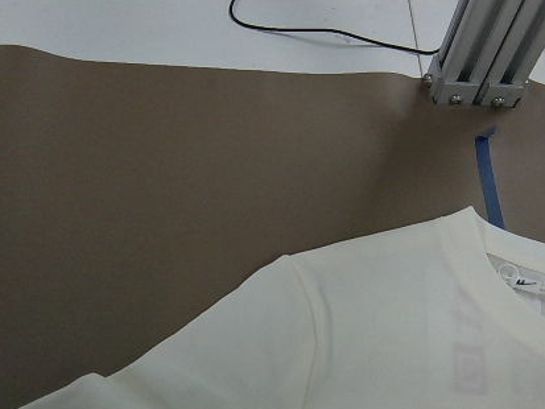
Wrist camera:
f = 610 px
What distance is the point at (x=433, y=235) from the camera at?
0.401 m.
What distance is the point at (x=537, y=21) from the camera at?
0.411 m.
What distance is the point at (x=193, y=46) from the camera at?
0.650 m.
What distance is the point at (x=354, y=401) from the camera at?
0.332 m.
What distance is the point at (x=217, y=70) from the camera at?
0.477 m.
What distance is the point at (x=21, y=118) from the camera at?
0.436 m.
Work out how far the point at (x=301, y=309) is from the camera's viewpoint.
0.364 m.
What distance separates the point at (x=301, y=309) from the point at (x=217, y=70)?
0.210 m.
